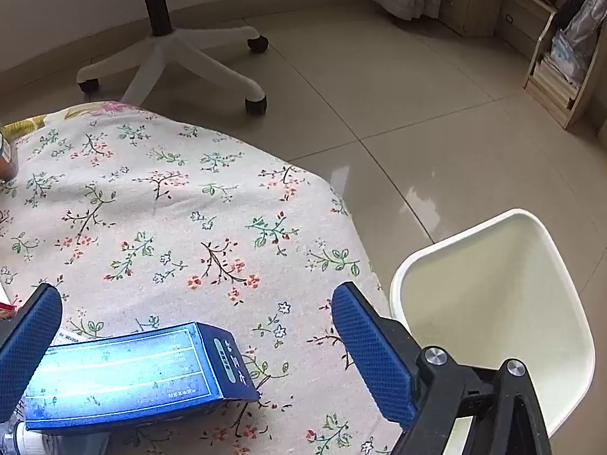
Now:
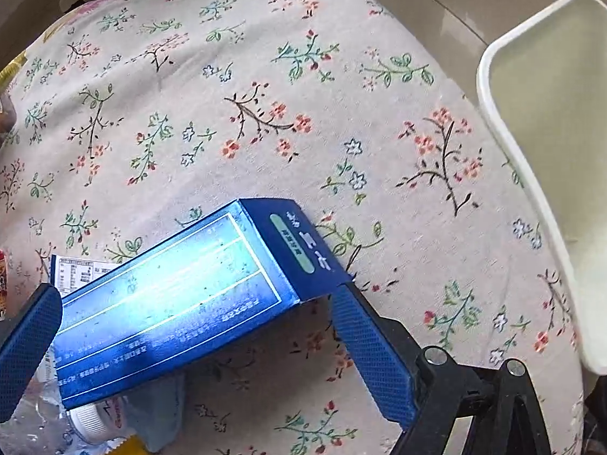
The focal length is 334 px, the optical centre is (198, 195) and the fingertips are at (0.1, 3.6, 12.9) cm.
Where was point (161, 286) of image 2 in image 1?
[125, 363]
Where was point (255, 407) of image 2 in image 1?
out of view
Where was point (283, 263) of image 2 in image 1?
[217, 371]
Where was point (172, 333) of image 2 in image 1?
[129, 396]
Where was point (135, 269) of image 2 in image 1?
[109, 346]
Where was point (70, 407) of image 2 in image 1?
[27, 430]
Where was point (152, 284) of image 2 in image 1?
[119, 360]
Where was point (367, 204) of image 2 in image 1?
[282, 349]
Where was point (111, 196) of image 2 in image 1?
[86, 281]
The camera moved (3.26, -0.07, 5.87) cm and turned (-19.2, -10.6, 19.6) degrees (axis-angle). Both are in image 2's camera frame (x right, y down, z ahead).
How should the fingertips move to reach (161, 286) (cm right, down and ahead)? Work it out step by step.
In image 1: (125, 363)
Lens distortion: large, but it has little effect on this depth
Corrected for the turn = (125, 363) rotated by (19.2, 10.6, -19.6) degrees = (227, 242)
Parallax in x = 227 - 161 = 66 px
Pixels from centre = 227 - 198 = 29 px
Depth = (focal length · move right - pixels from centre · move ahead) / parallax = (334 · 3.26 - 29 · 5.87) / 66 = (1088.84 - 170.23) / 66 = 918.61 / 66 = 13.9 cm
Right of the camera = (x - centre x) · depth / focal length = (161 - 198) · 13.9 / 334 = -1.5 cm
Down from the camera = (y - centre y) · depth / focal length = (286 - 195) · 13.9 / 334 = 3.8 cm
From the fingertips = (right, down, depth) - fingertips = (-1.5, 3.8, 13.9) - (0.1, 3.6, 12.9) = (-1.6, 0.2, 1.0) cm
Between the fingers? maybe
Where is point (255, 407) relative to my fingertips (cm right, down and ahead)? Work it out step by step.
In image 1: out of view, so can't triangulate
Depth ≈ 15.2 cm
Right of the camera ≈ 3.1 cm
Down from the camera ≈ 11.5 cm
From the fingertips = (right, down, depth) - fingertips = (3.1, 11.5, 15.2) - (0.1, 3.6, 12.9) = (3.0, 7.9, 2.3) cm
Between the fingers? no
